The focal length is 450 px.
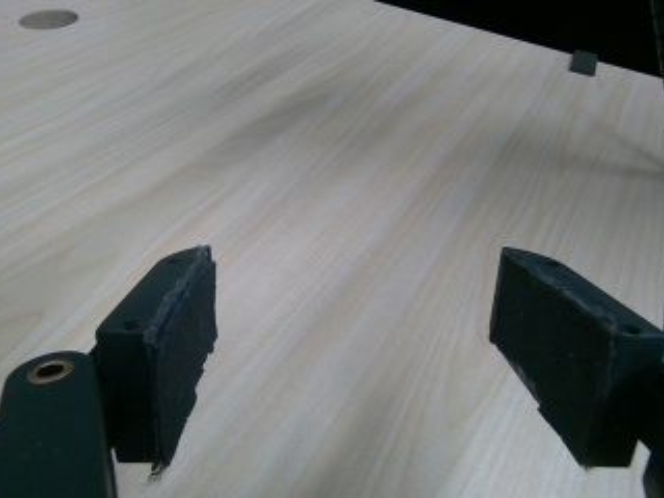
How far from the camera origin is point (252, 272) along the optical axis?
217 millimetres

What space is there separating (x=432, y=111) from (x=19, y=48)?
0.34 meters

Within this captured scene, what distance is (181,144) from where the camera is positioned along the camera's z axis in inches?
11.13

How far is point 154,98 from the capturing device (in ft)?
1.04

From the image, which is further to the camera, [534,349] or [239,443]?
[239,443]

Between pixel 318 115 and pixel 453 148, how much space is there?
96 mm

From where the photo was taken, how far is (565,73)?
0.40 meters

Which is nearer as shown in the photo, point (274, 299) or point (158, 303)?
point (158, 303)

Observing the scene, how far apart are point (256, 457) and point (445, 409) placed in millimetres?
74

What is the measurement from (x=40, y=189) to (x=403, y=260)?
8.00 inches

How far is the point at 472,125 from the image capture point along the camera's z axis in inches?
12.76

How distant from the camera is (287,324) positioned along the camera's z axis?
0.20 m

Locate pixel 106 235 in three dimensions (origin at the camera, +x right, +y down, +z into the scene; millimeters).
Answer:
(-115, -7, 225)

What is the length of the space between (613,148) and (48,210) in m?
0.36

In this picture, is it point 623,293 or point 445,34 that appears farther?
point 445,34

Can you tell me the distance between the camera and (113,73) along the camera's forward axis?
33.9 cm

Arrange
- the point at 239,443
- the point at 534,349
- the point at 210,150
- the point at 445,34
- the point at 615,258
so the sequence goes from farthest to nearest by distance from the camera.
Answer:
1. the point at 445,34
2. the point at 210,150
3. the point at 615,258
4. the point at 239,443
5. the point at 534,349

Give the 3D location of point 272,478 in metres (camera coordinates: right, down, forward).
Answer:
(-0.021, 0.080, 0.155)

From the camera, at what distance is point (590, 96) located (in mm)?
369

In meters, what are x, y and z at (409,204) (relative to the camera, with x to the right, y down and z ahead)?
(0.044, -0.026, 0.260)

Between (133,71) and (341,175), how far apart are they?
19.8cm

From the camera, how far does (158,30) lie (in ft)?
1.30

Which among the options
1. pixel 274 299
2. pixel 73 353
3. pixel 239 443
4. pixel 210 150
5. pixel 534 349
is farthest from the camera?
pixel 210 150
